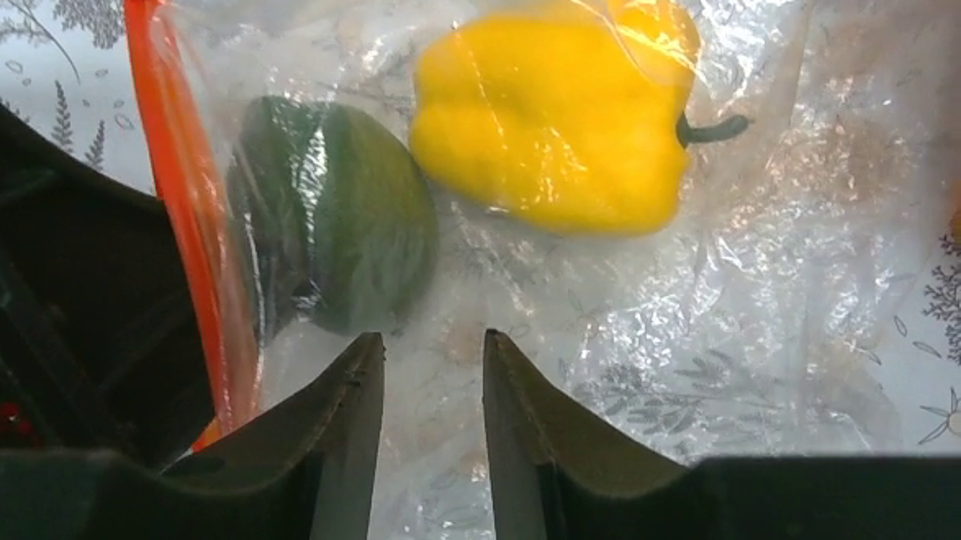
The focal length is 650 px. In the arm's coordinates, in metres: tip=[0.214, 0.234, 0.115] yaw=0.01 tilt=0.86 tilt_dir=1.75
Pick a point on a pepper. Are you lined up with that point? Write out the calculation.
Pepper: pixel (560, 112)
Spot straight below the gripper: (487, 308)
Gap right in the image ≈ 0.028 m
Gap up in the image ≈ 0.063 m
Image right, in the arm's axes = (cos(yaw), sin(yaw)) = (cos(0.01), sin(0.01)) = (1.000, 0.010)
Image up, in the arm's axes = (-sin(yaw), cos(yaw)) = (-0.010, 1.000)
Move = gap right × image right + gap up × image up = 0.028 × (1.000, 0.010) + 0.063 × (-0.010, 1.000) = (0.027, 0.063) m
Target = tip + move = (0.214, 0.234) + (0.027, 0.063) = (0.241, 0.297) m
Distance to move = √(0.027² + 0.063²) = 0.069 m
Lined up (within 0.02 m)? 0.069 ≥ 0.02, so no
